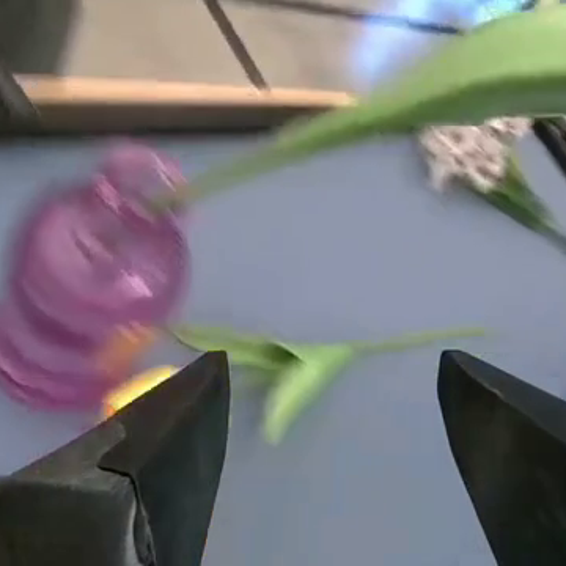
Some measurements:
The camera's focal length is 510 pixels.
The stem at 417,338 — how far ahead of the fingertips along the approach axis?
25 cm
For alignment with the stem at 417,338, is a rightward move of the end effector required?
yep
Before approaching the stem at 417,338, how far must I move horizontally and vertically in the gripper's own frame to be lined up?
right by 9 cm, down by 11 cm
